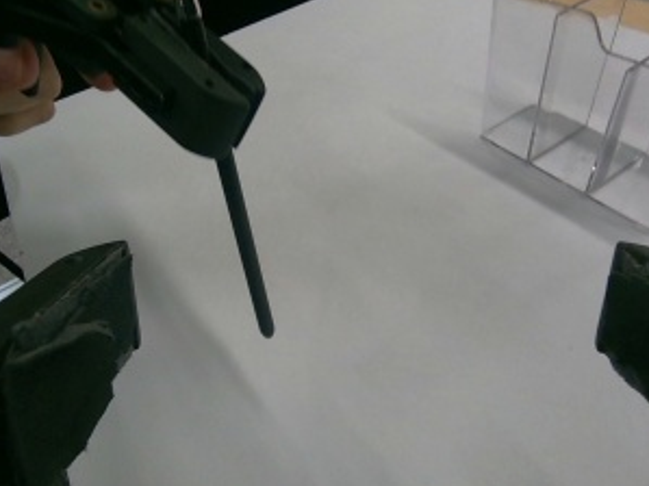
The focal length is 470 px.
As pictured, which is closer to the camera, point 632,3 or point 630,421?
point 630,421

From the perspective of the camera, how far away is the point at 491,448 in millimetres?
194

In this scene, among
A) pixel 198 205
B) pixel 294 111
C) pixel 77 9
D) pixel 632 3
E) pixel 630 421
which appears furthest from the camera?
pixel 294 111

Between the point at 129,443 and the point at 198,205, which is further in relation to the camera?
the point at 198,205

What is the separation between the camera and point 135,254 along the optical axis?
0.981 ft

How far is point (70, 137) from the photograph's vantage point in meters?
0.403

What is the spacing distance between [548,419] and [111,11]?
0.709ft

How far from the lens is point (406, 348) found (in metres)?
0.229

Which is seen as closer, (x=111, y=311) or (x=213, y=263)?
(x=111, y=311)

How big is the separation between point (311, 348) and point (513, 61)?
0.647ft

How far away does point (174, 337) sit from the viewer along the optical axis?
0.253 meters

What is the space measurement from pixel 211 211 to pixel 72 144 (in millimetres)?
171

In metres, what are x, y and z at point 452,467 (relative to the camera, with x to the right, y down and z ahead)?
(0.052, 0.090, 0.191)

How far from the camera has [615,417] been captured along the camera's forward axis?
0.194 metres

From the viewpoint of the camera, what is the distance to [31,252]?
0.313 metres

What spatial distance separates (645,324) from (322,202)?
0.783ft

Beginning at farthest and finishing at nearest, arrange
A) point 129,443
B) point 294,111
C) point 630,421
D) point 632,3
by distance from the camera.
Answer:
point 294,111 → point 632,3 → point 129,443 → point 630,421

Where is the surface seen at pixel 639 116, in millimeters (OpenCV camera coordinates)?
(150, -61, 223)

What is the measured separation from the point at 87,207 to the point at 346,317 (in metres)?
0.214

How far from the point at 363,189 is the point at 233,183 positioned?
168 mm

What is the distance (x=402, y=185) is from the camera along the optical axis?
1.007 ft

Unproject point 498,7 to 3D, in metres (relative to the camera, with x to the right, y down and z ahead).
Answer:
(0.096, -0.130, 0.258)

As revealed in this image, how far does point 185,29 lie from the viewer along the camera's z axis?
130mm
